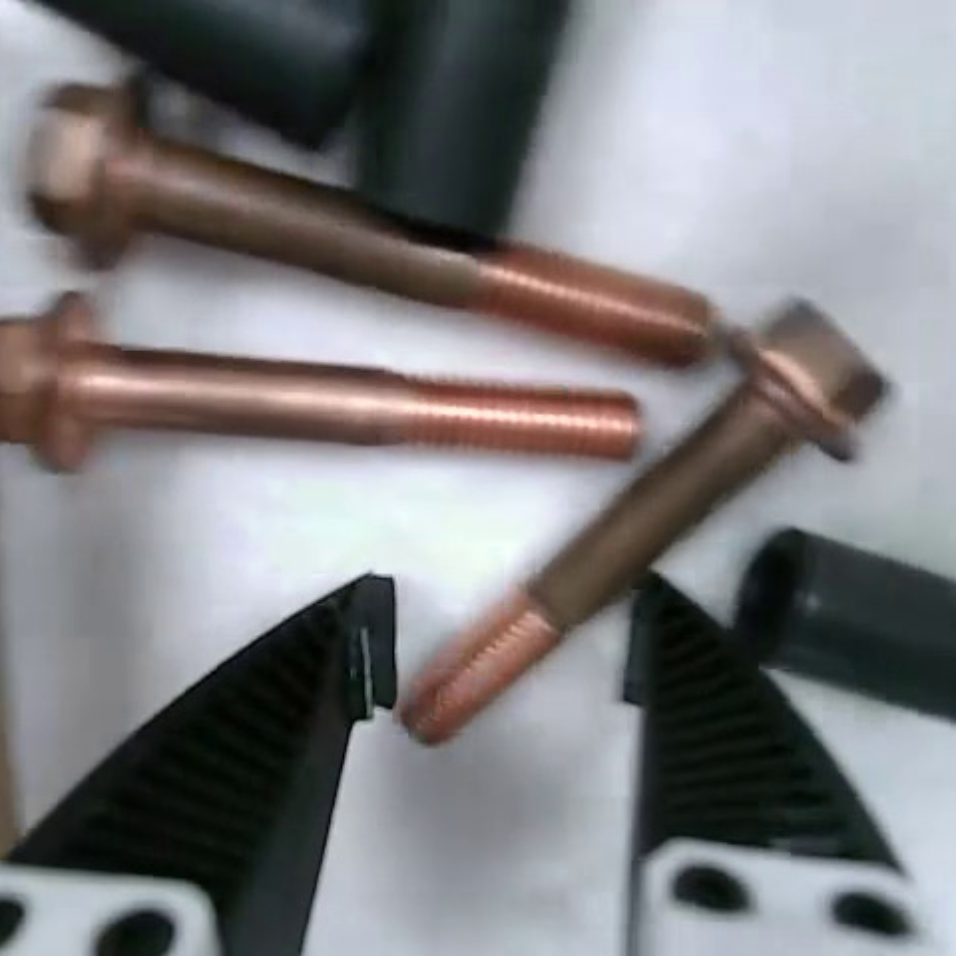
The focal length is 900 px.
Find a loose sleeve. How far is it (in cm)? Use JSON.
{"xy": [909, 634], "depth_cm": 11.4}
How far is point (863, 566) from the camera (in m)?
0.114
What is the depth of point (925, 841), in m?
0.138
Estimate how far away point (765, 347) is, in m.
0.107
